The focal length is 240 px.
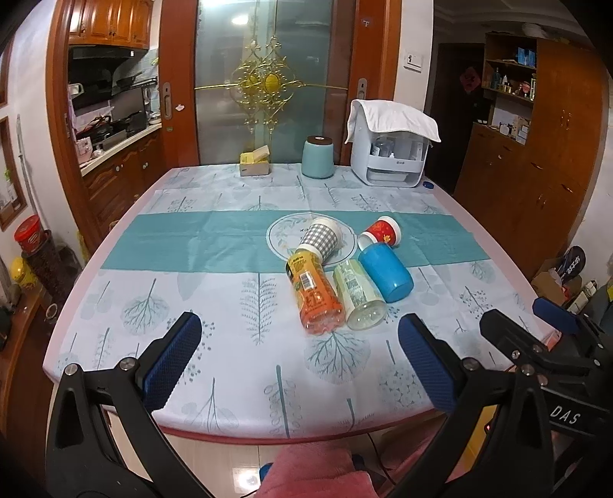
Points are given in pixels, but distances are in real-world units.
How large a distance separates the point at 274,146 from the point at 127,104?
2.720 metres

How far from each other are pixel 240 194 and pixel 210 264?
0.386 metres

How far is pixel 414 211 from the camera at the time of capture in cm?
85.1

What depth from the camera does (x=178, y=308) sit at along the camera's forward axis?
442mm

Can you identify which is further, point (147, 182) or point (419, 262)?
point (147, 182)

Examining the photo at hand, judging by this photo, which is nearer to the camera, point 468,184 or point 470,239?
point 470,239

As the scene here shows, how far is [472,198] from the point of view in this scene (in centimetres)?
250.8

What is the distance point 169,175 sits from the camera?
1.012m

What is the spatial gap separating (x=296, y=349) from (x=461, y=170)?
3465mm

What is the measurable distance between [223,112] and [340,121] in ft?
1.999

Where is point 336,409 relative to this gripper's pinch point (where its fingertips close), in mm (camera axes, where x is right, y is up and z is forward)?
(57, -237, 178)

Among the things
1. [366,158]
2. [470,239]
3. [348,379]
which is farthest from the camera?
[366,158]

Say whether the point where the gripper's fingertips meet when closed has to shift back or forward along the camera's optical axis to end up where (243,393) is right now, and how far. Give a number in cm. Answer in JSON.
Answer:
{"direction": "forward", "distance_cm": 19.0}

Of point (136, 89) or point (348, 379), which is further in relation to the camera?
point (136, 89)

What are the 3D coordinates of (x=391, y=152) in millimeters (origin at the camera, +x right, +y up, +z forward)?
(394, 391, 923)

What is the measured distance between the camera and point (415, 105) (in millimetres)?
1028

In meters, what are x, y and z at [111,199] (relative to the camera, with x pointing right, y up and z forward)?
(-1.738, 0.394, 1.606)

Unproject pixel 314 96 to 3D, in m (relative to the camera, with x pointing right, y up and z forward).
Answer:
(0.066, 0.736, 1.024)

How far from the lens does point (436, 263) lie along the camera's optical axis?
0.609 m

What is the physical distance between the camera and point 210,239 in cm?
63.3

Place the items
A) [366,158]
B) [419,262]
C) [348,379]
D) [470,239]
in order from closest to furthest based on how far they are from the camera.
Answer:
[348,379]
[419,262]
[470,239]
[366,158]

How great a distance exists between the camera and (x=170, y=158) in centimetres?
110.3

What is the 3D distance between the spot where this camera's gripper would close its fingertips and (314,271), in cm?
33.0

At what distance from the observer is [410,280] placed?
466 mm

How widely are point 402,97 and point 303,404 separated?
1347mm

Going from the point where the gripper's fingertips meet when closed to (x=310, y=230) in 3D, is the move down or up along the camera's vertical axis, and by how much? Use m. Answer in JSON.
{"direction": "up", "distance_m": 0.063}

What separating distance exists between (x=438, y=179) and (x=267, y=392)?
4318 millimetres
